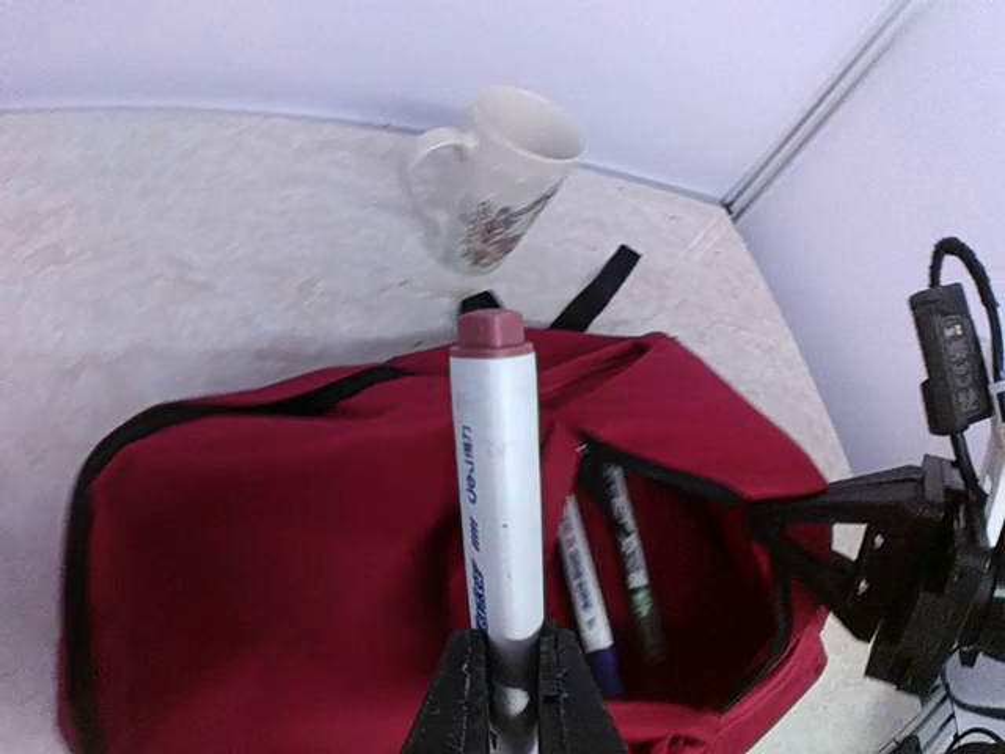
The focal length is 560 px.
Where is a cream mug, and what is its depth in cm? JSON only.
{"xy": [518, 164], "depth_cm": 35.4}
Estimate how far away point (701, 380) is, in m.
0.28
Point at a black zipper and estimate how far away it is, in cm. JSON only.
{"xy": [322, 399], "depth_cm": 23.3}
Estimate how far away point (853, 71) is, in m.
0.56
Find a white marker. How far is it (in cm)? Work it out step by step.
Location: (493, 365)
Edges: (464, 533), (543, 530)
Size in the image = sqrt((543 - 464)^2 + (533 - 530)^2) = 79 px
True size: about 1.2 cm
Distance from the camera = focal length * true size / size in the image = 560 * 1.2 / 79 = 8.5 cm
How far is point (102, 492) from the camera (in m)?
0.16
